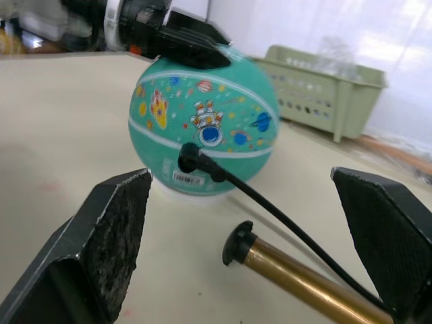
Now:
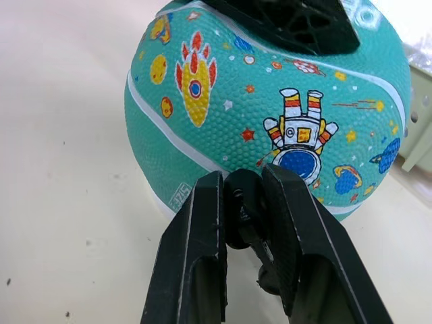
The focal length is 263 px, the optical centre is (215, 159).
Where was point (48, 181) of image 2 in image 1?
hidden
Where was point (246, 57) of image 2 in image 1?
[179, 87]
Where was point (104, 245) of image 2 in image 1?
hidden
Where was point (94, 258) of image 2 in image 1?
hidden
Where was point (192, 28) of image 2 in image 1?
[153, 82]
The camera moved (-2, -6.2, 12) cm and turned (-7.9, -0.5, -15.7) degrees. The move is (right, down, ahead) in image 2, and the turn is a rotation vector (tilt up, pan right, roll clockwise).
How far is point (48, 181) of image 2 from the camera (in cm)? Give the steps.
In image 1: hidden, so can't triangulate
Estimated depth ≈ 17.9 cm
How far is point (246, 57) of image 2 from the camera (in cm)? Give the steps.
In image 1: (179, 87)
Lens distortion: small
With the camera's turn undone = (179, 87) rotated by (7.9, 0.5, 15.7) degrees = (206, 39)
Parallax in x = 206 - 246 = -40 px
Pixels from centre = 206 - 215 = -9 px
Depth = (focal length × move right - pixels from centre × move ahead) / parallax = (263 × (-2) - (-9) × 12) / (-40) = (-526 - (-108)) / (-40) = -418 / (-40) = 10.4 cm
